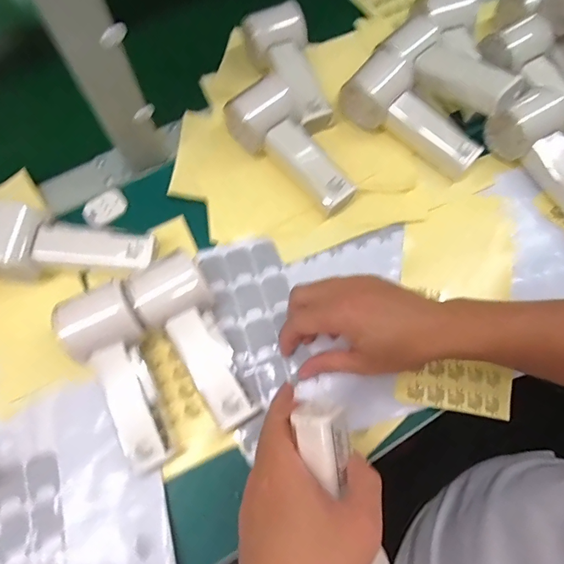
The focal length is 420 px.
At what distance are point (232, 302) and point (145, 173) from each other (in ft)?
0.549

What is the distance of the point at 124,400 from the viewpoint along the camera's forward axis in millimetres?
330

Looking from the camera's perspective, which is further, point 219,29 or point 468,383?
point 219,29

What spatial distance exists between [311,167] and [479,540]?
355 mm

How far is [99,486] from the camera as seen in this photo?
1.115 feet

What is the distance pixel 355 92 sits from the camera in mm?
422

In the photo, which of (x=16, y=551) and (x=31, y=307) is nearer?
(x=16, y=551)

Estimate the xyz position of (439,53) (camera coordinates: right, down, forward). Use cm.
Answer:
(15.9, -23.1, 42.4)

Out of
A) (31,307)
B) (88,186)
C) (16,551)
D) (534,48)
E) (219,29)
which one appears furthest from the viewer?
(219,29)

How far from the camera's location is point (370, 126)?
0.438 m

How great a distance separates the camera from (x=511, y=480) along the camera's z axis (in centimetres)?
36.6

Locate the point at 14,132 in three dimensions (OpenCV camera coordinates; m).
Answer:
(-0.298, -0.166, 0.466)

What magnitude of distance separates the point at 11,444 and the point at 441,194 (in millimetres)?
456

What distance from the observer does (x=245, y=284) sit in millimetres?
397

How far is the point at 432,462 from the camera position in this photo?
0.516m

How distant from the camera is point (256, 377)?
36.9 centimetres

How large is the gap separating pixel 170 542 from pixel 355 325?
0.720ft

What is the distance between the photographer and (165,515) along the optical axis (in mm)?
330

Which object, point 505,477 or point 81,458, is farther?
point 505,477

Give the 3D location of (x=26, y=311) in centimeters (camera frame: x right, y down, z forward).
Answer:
(-23.1, 2.7, 37.9)

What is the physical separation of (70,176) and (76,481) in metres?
0.293

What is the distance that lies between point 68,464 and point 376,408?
260mm

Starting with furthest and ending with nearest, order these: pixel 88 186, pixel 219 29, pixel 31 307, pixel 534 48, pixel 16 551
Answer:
pixel 219 29, pixel 534 48, pixel 88 186, pixel 31 307, pixel 16 551
